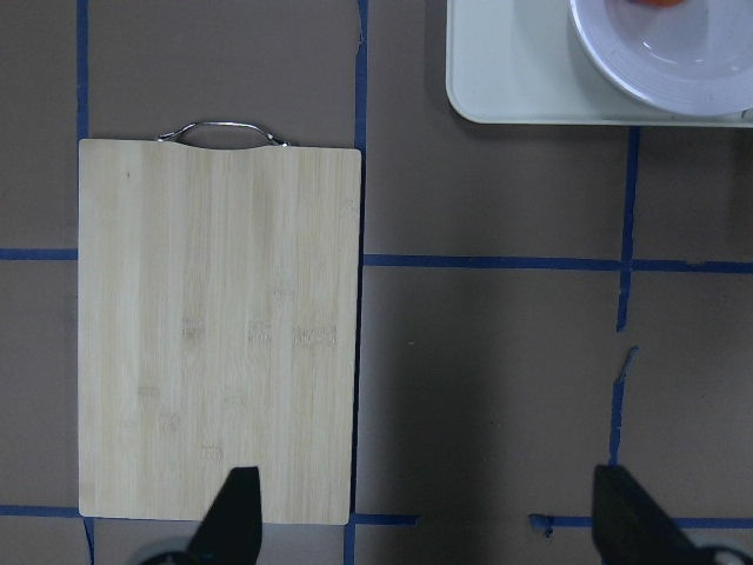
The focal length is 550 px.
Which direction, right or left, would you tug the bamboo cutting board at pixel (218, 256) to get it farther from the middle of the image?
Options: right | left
left
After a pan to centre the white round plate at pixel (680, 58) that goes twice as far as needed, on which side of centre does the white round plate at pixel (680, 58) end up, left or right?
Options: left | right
left
